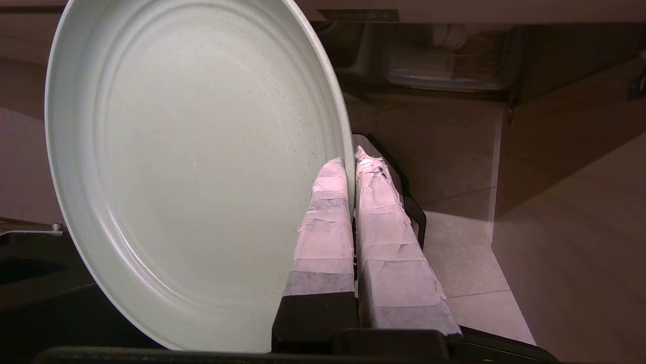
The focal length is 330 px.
**Question:** Is the point at (584, 337) or the point at (105, 41) the nearer one?
**Answer:** point at (105, 41)

**Question:** For the point at (485, 312) and the point at (621, 200), whose distance to the camera is larger?
**Answer:** point at (485, 312)

**Question:** Need to know the nearer one: the point at (418, 150) or the point at (316, 158).
**Answer:** point at (316, 158)

**Question:** Tell me how far it is between the point at (105, 41) and the point at (485, 312). In mm, please. Digits only.
**Answer:** 1173

**Question:** Is the point at (283, 150) less than 83 mm away from where the picture was taken? Yes or no?
**Answer:** No

**Question:** How far off is the point at (584, 337) from the point at (418, 150)? In mm, please. Digits only.
**Answer:** 688

**Question:** What's the straight distance from the point at (283, 150) over to the point at (621, 200)? In mm, please. Digits only.
**Answer:** 341

